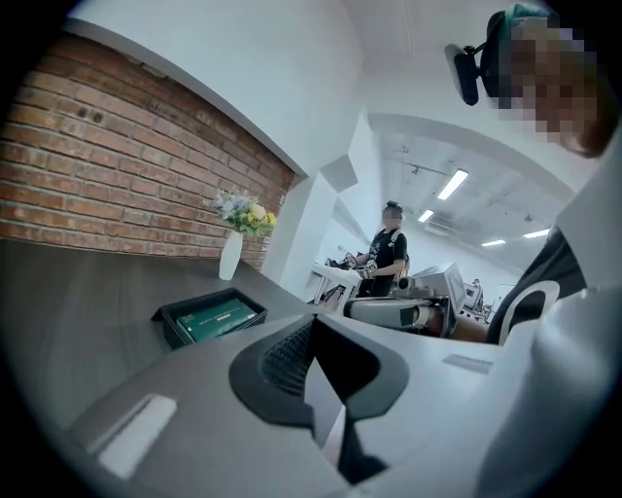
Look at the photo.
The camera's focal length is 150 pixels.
pixel <255, 307> depth - 12.9 inches
pixel <438, 233> z-depth - 158.7 inches
depth order pixel <299, 307> vs pixel <274, 258> - farther - pixel <274, 258>
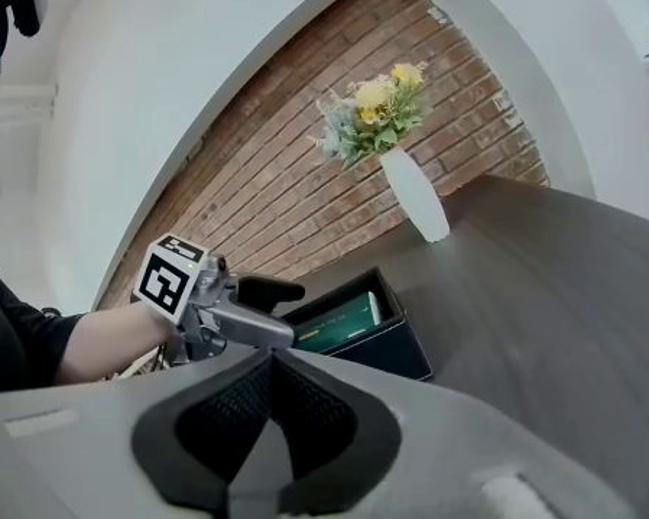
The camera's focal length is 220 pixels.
pixel <392, 152> depth - 15.5 inches
pixel <129, 256> z-depth - 39.8 inches
depth order pixel <328, 148> vs pixel <113, 214> - farther - pixel <113, 214>
